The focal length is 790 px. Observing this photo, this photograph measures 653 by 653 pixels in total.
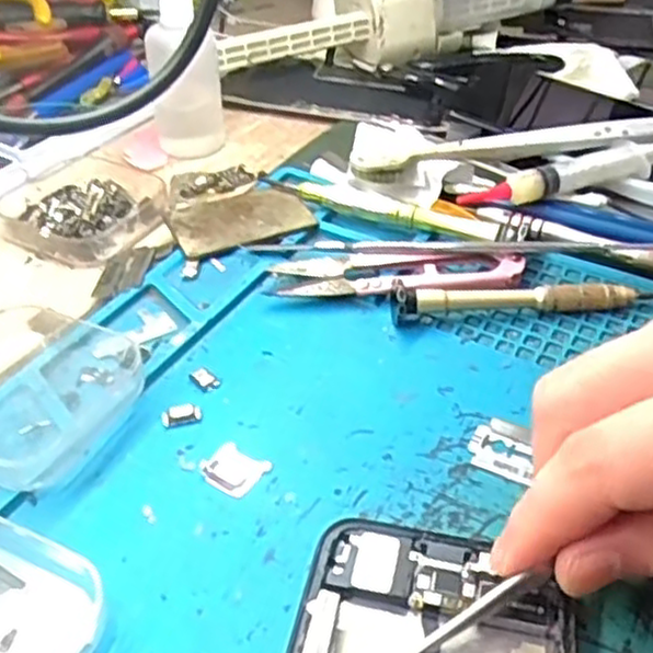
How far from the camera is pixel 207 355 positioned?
292 mm

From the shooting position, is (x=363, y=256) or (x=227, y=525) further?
(x=363, y=256)

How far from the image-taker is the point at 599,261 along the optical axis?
325 mm

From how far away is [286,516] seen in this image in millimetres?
238

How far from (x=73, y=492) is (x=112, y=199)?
167mm

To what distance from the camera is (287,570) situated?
8.81 inches

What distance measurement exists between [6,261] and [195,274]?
0.091m

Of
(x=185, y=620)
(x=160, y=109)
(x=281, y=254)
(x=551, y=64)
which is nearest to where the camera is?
(x=185, y=620)

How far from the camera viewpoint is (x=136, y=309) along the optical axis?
1.024 ft

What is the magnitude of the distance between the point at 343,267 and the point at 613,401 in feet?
0.496

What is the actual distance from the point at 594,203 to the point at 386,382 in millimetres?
143

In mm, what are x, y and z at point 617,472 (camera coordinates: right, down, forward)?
(64, 32, 176)

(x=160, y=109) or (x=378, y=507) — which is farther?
(x=160, y=109)

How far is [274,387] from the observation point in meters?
0.278

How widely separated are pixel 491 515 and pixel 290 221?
164mm

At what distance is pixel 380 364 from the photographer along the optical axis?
286mm

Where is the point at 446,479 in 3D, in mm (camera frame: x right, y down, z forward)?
(37, 48, 248)

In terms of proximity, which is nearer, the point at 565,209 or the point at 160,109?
the point at 565,209

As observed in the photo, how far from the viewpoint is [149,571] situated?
0.734 ft

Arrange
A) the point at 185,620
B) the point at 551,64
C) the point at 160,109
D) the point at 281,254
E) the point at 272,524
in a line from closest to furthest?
the point at 185,620, the point at 272,524, the point at 281,254, the point at 160,109, the point at 551,64

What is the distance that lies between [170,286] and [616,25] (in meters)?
0.385

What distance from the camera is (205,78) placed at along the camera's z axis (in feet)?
1.336

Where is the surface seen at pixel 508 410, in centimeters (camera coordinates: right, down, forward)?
(6.2, 2.8, 26.9)
